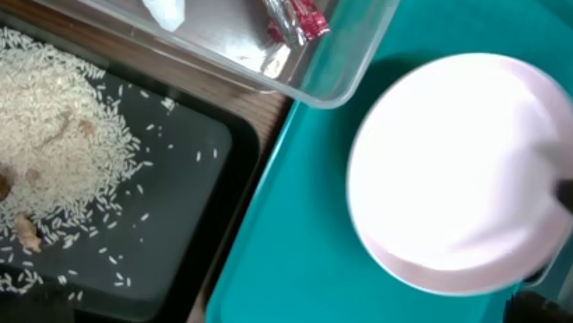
1. Can you tell me whether the spot at [134, 30] or the spot at [426, 2] is closer to the camera?
The spot at [134, 30]
2. Between the spot at [140, 59] and the spot at [446, 38], how much farther out is the latter?
80 mm
3. Estimate how far from the lens the spot at [16, 111] is.
287 mm
4. Looking at this photo, what's the depth of the spot at [362, 4]?
297 mm
